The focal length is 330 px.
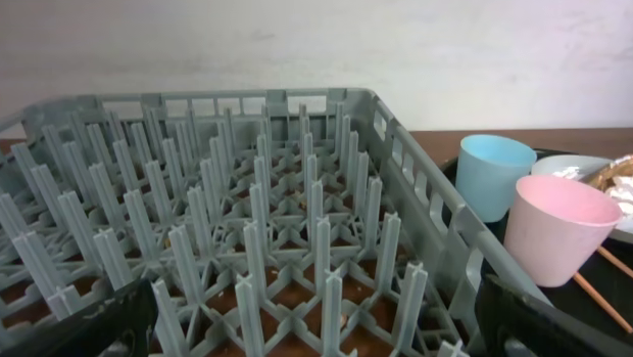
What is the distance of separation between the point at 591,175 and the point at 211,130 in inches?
20.27

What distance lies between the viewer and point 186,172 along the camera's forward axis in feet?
1.471

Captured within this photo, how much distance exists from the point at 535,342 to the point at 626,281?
1.131 feet

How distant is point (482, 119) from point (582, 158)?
19.2 cm

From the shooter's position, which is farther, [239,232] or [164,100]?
[164,100]

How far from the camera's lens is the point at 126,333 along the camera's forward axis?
0.082m

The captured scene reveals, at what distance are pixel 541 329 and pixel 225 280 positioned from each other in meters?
0.269

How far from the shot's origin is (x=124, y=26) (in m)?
0.521

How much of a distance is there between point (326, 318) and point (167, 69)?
507 mm

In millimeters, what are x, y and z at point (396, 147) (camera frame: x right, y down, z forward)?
(94, -36, 387)

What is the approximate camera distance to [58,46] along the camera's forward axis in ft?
1.736

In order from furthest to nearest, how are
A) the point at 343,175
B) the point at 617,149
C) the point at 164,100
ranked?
the point at 617,149 → the point at 164,100 → the point at 343,175

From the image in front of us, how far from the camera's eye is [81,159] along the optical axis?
402 millimetres

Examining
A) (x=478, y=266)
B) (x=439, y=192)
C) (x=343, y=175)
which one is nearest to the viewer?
(x=478, y=266)

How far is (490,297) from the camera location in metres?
0.088

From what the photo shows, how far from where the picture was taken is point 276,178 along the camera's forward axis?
1.476ft

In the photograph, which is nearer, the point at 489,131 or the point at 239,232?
the point at 239,232

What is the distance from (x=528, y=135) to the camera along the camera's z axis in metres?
0.618

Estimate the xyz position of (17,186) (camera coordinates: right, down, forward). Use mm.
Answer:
(-370, 10, 409)

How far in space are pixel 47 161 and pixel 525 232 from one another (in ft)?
1.846

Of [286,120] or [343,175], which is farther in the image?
[286,120]

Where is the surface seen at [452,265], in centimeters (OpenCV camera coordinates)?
(10.9, 7.0, 26.4)

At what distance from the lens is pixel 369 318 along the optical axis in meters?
0.256
